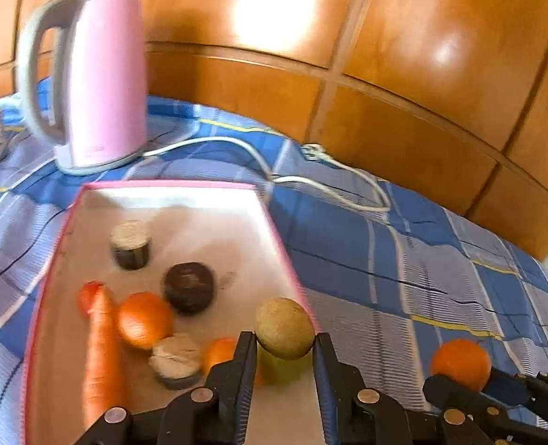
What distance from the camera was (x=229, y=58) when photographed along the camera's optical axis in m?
0.436

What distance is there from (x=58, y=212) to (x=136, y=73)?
194 millimetres

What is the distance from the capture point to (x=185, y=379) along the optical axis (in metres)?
0.140

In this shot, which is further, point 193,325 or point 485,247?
point 485,247

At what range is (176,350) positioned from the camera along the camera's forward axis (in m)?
0.148

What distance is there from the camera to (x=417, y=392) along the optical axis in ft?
0.609

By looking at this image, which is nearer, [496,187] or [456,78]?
[456,78]

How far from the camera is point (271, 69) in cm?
44.2

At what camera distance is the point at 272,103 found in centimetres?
47.6

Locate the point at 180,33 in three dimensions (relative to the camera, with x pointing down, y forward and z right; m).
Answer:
(-0.342, 0.410, -0.164)

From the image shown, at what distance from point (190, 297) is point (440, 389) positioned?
171 mm

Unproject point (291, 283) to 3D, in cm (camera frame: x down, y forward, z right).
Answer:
(4.6, 21.6, 1.4)

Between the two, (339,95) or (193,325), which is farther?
(339,95)

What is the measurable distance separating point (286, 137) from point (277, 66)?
0.132 meters

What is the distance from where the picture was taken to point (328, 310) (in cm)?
24.0

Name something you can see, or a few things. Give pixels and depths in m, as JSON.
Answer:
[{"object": "carrot", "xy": [101, 351], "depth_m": 0.130}, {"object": "pink tray", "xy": [245, 251], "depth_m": 0.268}, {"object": "pink kettle", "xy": [91, 80], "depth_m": 0.253}, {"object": "round brown fruit", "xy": [284, 326], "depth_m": 0.108}]

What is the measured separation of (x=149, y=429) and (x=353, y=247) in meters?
0.294

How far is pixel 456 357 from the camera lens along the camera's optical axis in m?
0.126
